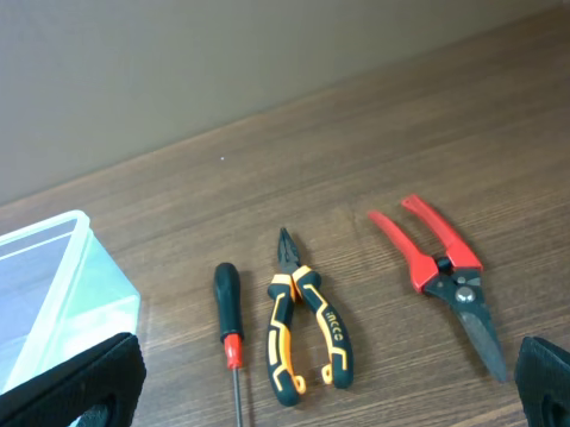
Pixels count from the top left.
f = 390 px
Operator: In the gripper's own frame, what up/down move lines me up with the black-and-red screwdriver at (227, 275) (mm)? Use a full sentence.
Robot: In the gripper frame, the vertical correction needed to align with the black-and-red screwdriver at (227, 275) is 111 millimeters down.
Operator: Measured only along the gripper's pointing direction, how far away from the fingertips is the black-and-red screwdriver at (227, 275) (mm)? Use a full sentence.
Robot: The gripper's remaining advance to be level with the black-and-red screwdriver at (227, 275) is 201 millimeters.
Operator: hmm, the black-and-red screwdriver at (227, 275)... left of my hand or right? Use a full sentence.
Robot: The side of the gripper that the black-and-red screwdriver at (227, 275) is on is the left.
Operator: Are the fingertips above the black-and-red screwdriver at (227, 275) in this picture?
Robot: No.
